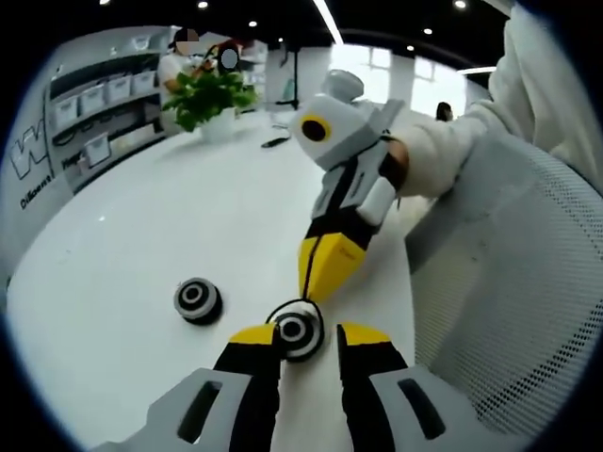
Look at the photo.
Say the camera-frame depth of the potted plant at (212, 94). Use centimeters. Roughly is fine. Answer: 51 cm.
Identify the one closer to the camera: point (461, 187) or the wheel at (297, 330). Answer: The wheel at (297, 330).
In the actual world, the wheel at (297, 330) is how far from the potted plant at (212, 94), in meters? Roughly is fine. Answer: 0.73 m.
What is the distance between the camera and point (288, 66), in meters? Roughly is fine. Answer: 3.68 m.
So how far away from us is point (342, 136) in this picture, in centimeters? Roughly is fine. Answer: 15 cm.
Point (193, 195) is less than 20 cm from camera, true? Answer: No.
